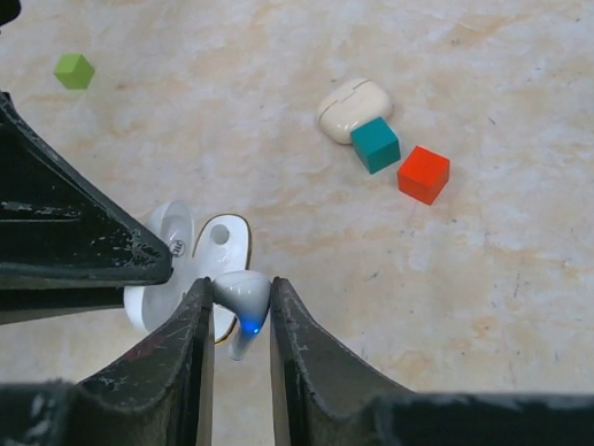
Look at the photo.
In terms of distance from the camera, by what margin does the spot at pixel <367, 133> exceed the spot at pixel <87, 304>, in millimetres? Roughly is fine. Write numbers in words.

one hundred eighty millimetres

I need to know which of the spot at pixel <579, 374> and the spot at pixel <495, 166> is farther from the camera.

the spot at pixel <495, 166>

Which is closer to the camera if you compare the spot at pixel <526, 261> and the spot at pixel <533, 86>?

the spot at pixel <526, 261>

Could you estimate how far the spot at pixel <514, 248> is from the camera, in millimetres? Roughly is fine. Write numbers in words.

three hundred twenty-one millimetres

